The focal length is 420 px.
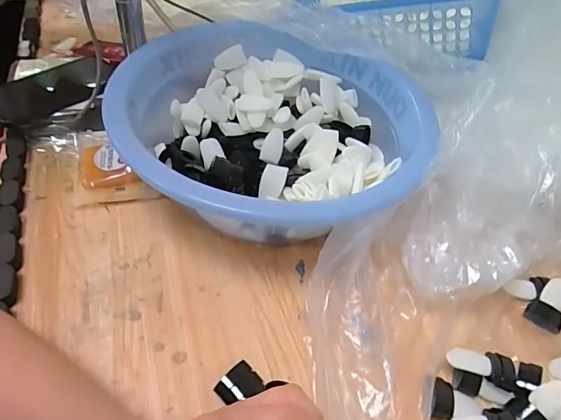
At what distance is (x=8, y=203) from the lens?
1.412 ft

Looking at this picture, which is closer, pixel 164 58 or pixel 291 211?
pixel 291 211

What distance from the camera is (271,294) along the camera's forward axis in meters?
0.41

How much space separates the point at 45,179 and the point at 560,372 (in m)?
0.57

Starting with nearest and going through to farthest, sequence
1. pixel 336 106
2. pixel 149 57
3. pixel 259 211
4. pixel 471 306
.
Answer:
pixel 259 211, pixel 471 306, pixel 149 57, pixel 336 106

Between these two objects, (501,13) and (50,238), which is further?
(501,13)

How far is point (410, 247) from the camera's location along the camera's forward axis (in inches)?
15.62

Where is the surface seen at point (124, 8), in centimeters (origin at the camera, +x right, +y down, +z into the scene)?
(-18.7, -24.1, 49.5)

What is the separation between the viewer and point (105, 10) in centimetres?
76.5

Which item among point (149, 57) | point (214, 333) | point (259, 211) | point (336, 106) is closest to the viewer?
point (259, 211)

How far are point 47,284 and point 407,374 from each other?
33.9 cm

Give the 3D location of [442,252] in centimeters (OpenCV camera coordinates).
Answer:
(15.7, 4.2, 40.5)

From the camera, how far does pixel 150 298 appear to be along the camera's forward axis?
1.284 ft

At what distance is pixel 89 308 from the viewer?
1.243 ft

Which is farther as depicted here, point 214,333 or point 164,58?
point 164,58

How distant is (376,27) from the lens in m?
0.55

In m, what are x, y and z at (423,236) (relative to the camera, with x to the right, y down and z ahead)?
(0.140, 0.026, 0.406)

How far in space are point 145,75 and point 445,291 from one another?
0.41 m

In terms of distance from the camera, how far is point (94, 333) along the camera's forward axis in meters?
0.37

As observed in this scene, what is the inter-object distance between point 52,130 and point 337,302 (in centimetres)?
40.7

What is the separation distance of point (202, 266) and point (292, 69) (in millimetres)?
301

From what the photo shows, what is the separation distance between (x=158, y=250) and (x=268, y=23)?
32.4 cm

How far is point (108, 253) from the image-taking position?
1.396 ft
